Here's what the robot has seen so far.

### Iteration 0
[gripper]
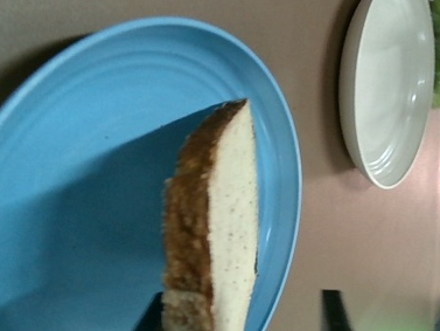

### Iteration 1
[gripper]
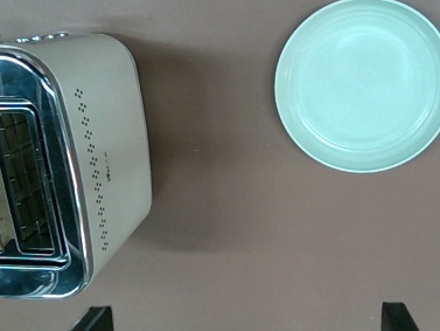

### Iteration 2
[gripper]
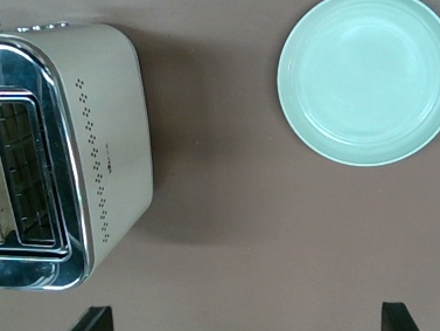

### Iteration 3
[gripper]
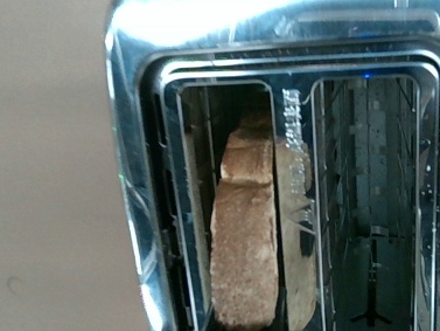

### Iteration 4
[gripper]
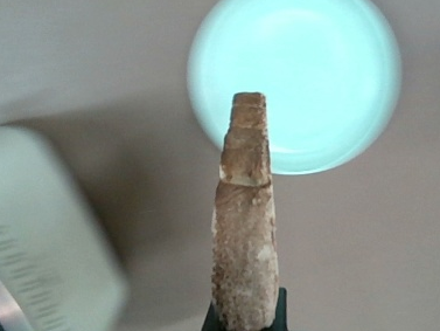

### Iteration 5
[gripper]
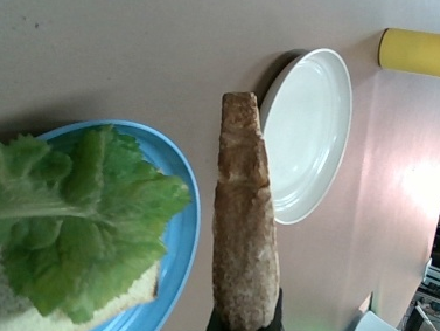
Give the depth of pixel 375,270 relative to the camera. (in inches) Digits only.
38.7

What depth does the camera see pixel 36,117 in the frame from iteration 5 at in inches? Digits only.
11.0

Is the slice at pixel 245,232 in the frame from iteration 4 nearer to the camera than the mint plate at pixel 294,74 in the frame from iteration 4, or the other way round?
slice

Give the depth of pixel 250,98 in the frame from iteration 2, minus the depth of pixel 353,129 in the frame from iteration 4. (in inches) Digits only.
3.1

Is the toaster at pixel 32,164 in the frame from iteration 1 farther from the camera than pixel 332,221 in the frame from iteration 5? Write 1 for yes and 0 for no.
0

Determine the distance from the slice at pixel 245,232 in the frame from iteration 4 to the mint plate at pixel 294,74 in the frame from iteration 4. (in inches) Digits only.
13.6

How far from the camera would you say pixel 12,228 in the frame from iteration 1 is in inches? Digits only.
18.4

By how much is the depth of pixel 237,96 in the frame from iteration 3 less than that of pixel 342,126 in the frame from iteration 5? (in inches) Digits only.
15.6

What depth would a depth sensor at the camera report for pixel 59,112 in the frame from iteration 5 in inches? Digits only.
11.4

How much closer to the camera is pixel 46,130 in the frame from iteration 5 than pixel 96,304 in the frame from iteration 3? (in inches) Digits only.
7.5

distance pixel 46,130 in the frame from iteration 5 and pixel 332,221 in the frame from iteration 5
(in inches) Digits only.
19.8

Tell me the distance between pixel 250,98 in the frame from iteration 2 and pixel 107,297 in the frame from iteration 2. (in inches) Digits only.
15.0

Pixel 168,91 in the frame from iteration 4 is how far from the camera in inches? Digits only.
18.9

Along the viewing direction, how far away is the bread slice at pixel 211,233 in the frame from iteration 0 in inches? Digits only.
5.3

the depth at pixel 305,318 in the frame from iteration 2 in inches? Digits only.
25.4

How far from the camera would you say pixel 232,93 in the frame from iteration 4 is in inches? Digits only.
18.3

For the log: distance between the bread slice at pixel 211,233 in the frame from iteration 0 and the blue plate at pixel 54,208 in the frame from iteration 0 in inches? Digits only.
3.2

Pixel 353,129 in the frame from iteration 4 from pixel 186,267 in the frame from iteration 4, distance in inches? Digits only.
10.0

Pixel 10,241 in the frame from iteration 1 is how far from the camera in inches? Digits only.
18.5

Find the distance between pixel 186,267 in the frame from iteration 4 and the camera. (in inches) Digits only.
21.7

